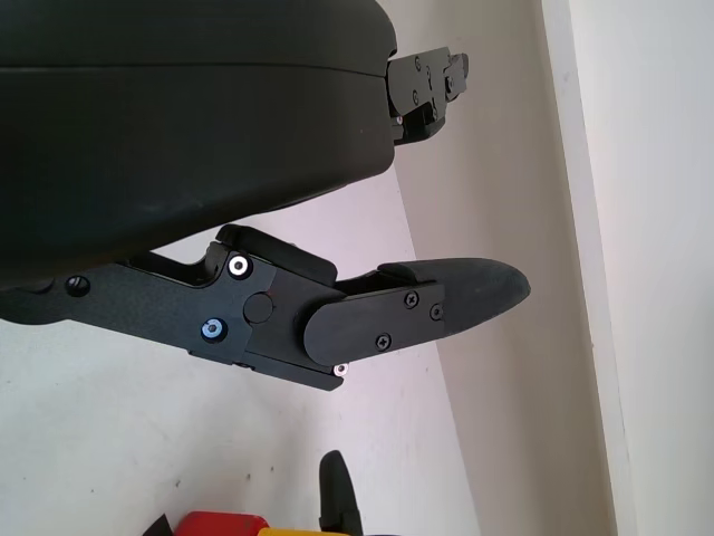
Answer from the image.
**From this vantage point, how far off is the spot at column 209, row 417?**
24.7 centimetres

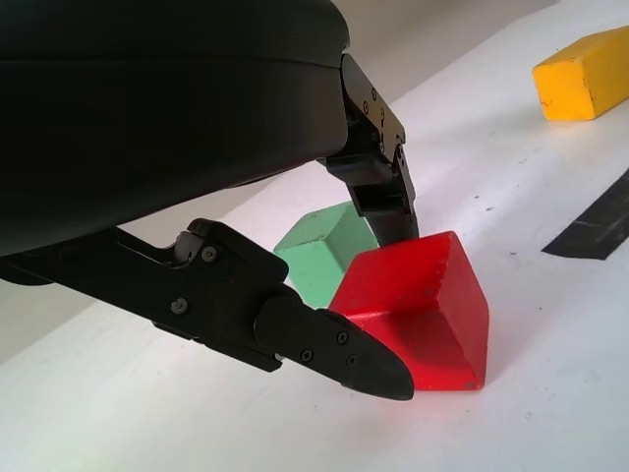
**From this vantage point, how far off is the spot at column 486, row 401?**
14.2 centimetres

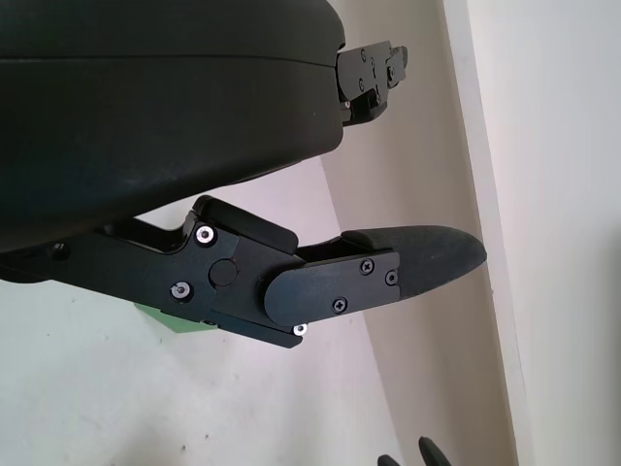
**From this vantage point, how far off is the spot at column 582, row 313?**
55.4 centimetres

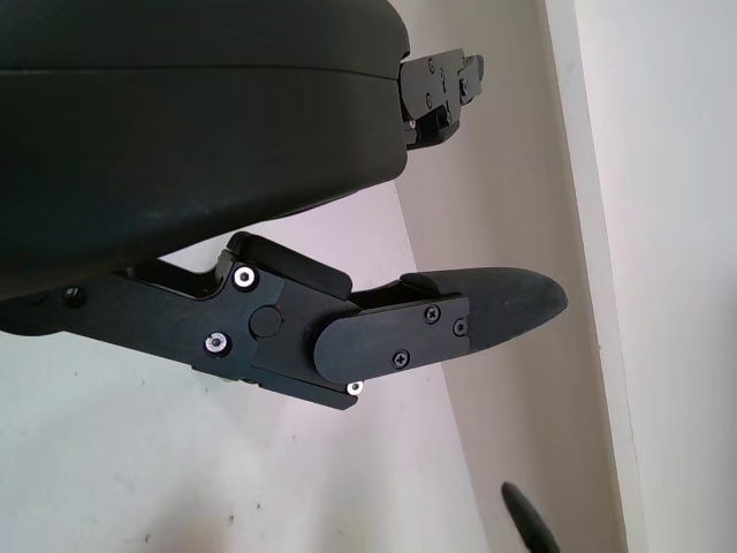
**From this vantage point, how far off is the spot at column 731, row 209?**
48.1 centimetres

